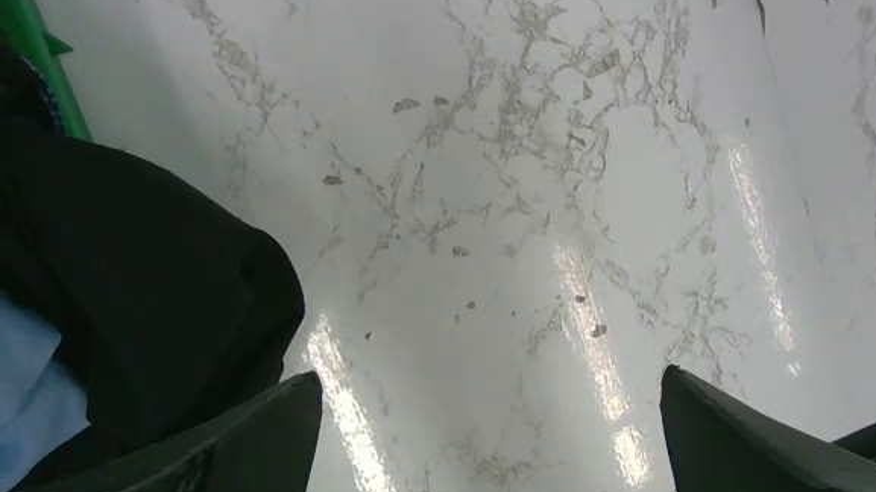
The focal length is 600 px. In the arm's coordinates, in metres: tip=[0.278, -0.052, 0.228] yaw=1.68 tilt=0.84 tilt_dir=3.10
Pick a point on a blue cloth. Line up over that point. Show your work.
Blue cloth: at (41, 398)
Where the gripper would land: (431, 321)
Offset right in the image ~ -0.156 m
Offset up in the image ~ -0.019 m
Image right, in the arm's axes = (cos(yaw), sin(yaw)) = (cos(1.68), sin(1.68)) = (-0.109, 0.994)
Image up, in the arm's axes = (-sin(yaw), cos(yaw)) = (-0.994, -0.109)
Move = offset right * image right + offset up * image up = -0.156 * (-0.109, 0.994) + (-0.019) * (-0.994, -0.109) = (0.036, -0.153) m
Goal = tip + move = (0.278, -0.052) + (0.036, -0.153) = (0.314, -0.205) m
Length of the move = sqrt(0.036**2 + (-0.153)**2) = 0.157 m
Already lined up (within 0.02 m)? 0.157 >= 0.02, so no
